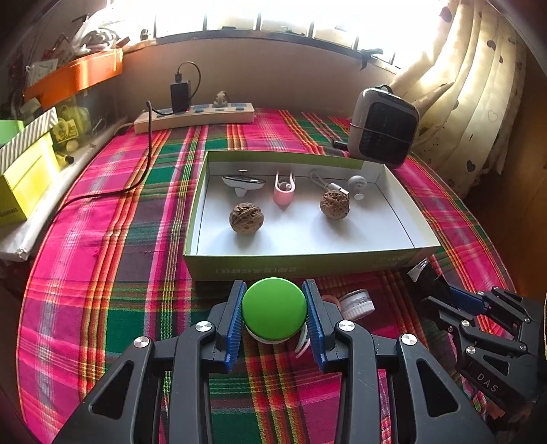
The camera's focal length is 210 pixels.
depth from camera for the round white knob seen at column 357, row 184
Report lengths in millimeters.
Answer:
243 mm.
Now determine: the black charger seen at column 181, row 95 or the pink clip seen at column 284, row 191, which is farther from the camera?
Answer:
The black charger.
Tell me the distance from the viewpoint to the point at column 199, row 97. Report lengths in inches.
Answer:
17.8 in.
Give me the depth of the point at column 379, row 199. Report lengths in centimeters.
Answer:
25.9 cm.
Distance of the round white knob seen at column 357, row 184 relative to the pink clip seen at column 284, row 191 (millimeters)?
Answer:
100 mm.
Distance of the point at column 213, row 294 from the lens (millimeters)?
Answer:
152 mm.
